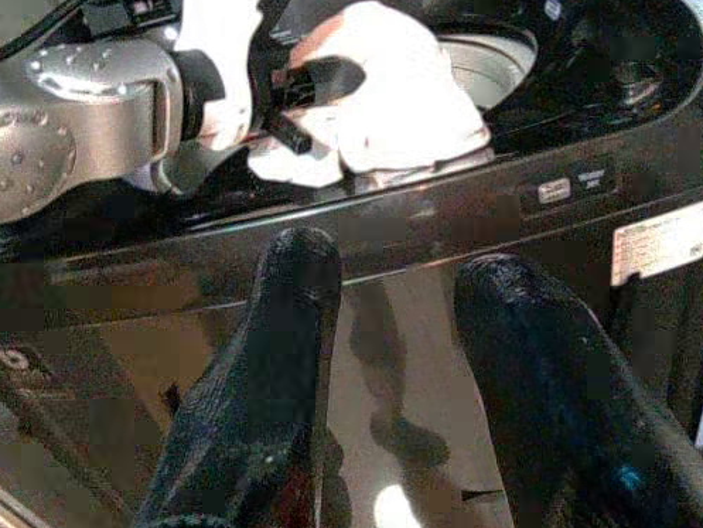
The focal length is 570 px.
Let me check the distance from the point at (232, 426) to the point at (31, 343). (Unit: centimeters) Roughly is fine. 36 cm
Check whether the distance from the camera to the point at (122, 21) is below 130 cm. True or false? true
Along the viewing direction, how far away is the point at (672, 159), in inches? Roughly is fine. 11 in
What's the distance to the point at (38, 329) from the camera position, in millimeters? 359 mm
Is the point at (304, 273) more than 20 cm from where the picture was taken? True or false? false
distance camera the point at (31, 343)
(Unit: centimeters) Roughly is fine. 37 cm
